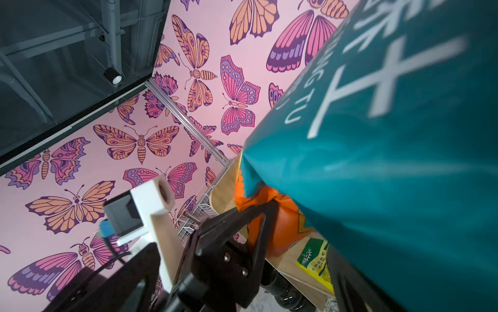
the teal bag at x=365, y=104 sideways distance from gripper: right by 3.6 cm
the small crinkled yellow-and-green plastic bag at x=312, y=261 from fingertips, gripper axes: right by 14.9 cm, down by 28.9 cm and forward by 18.7 cm
